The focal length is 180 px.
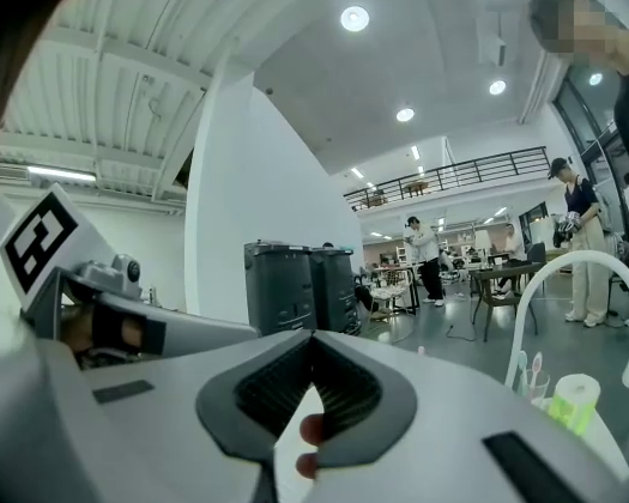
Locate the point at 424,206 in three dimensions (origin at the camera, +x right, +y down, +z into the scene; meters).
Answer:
(3.412, -1.374, 4.999)

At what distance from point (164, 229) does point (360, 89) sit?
19.774 feet

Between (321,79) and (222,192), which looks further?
(321,79)

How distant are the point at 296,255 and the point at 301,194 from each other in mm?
1475

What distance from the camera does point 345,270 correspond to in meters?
2.048

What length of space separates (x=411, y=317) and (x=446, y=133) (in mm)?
5800

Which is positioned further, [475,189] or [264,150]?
[475,189]

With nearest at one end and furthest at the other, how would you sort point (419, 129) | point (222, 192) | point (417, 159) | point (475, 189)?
point (222, 192) → point (475, 189) → point (419, 129) → point (417, 159)

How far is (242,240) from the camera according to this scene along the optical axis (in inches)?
34.21

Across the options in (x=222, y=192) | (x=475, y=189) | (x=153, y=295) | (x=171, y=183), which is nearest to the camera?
(x=222, y=192)

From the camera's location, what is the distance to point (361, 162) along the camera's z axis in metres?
6.421

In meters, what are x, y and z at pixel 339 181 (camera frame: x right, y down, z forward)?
(1.023, -2.847, 7.005)

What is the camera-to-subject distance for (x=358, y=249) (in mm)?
4121

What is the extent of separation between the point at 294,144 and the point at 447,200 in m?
4.715

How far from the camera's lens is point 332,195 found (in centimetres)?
345.9

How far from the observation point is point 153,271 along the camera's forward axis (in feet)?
9.821

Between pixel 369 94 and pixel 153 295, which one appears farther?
pixel 369 94

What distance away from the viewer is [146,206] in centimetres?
270.6

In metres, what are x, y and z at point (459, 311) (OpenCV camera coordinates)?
(2.074, 0.882, 2.131)

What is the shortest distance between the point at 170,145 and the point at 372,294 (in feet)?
10.046

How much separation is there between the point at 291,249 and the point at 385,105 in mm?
5633

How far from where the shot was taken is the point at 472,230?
4.392 meters

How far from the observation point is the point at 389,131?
506.6 cm
